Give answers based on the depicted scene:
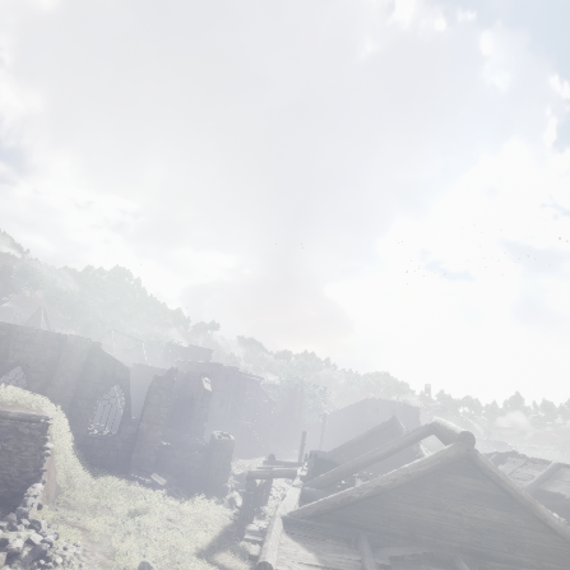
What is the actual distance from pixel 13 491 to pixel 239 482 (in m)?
20.9

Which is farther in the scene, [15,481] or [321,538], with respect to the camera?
[15,481]

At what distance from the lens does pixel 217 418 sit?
50.0 m

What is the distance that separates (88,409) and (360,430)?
50535 mm

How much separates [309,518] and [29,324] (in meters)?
52.6

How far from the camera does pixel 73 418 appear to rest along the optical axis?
23.8 metres

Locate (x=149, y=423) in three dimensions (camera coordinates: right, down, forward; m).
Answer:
(-8.06, 8.19, 25.18)

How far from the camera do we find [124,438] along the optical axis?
24768 millimetres

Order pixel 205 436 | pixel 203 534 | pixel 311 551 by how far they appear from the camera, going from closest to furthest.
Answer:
pixel 311 551 → pixel 203 534 → pixel 205 436

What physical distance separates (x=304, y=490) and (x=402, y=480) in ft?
17.6

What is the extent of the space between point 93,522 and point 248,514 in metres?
6.95

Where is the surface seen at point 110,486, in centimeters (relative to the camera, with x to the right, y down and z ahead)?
(-770, 880, 1886)

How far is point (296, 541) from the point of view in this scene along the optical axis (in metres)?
10.3

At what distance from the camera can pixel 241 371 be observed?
165ft

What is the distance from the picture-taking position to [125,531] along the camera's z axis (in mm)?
16291

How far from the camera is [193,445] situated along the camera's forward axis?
31.0 metres

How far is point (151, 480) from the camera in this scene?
2347 cm

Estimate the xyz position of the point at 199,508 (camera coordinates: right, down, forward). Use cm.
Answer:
(-447, 1157, 2245)

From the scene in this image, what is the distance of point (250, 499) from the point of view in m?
19.8

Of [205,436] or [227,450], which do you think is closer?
[227,450]

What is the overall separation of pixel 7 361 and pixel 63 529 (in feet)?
39.5

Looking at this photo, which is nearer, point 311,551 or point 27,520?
point 311,551

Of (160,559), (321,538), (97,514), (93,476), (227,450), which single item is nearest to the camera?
(321,538)
